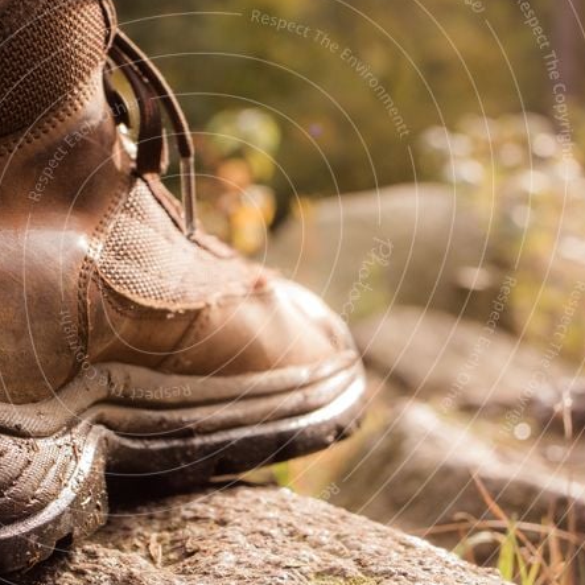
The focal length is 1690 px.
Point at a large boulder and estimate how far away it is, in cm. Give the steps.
Location: (383, 247)
Endpoints: (267, 252), (483, 244)
Span in pixels = sqrt((483 - 267)**2 + (252 - 244)**2) = 216 px
Physical span ~ 32.0 cm
Distance from the camera = focal length * physical span / span in pixels = 1690 * 32.0 / 216 = 250.4 cm
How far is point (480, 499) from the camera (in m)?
1.386
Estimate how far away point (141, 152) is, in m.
1.161
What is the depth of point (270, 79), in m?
2.849
